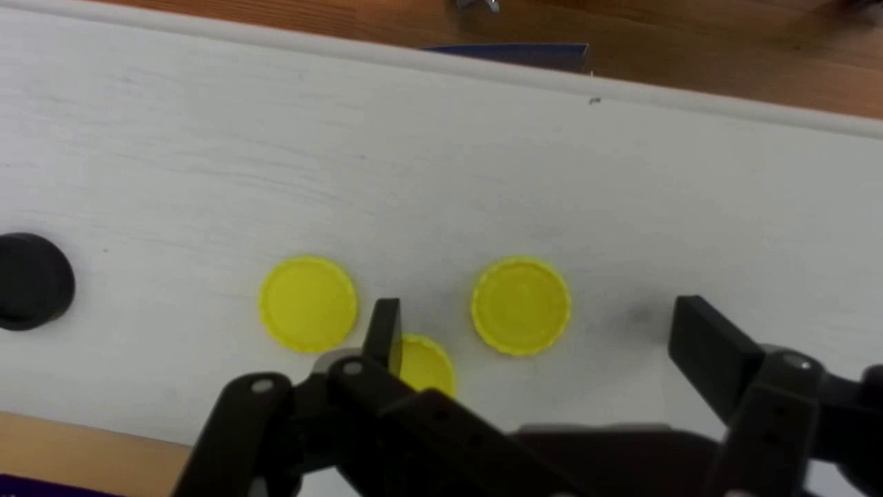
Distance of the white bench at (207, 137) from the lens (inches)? roughly 6.3 inches
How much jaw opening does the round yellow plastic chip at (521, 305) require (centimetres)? roughly 3.2 centimetres
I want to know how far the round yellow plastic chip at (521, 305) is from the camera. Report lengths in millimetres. roughly 163 millimetres
